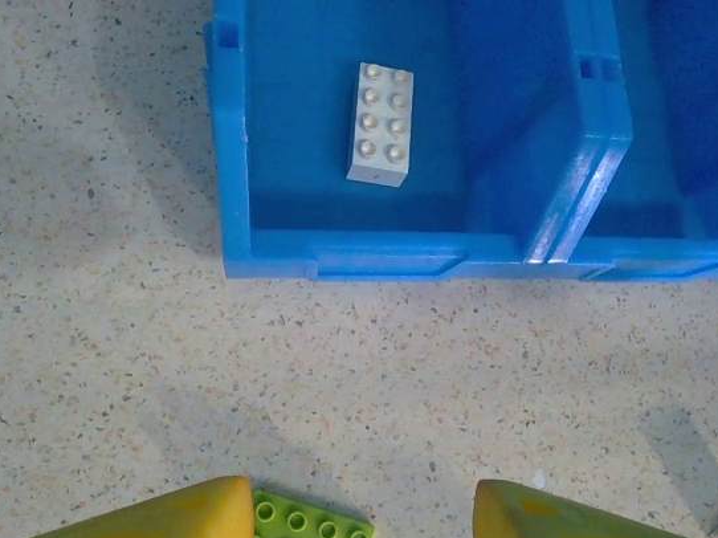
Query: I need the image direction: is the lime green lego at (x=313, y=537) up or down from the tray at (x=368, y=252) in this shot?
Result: Down.
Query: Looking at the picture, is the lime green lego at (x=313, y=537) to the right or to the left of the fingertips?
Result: Left.
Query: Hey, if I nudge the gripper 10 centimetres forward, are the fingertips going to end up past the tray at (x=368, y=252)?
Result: No.
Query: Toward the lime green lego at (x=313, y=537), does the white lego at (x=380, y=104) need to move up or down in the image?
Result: Down.
